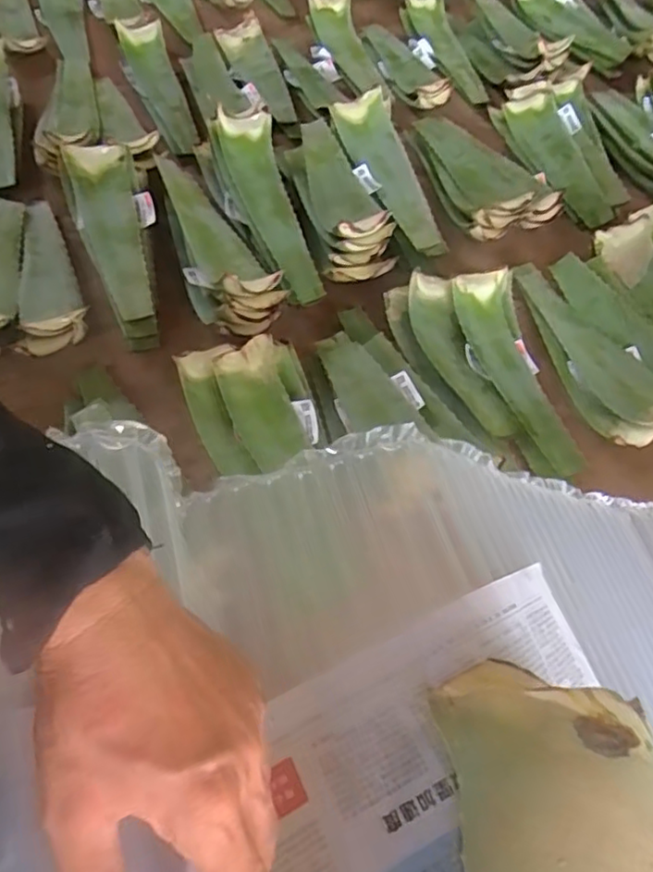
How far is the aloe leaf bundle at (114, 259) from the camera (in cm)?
108.9
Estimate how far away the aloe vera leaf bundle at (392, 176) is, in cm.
126.5
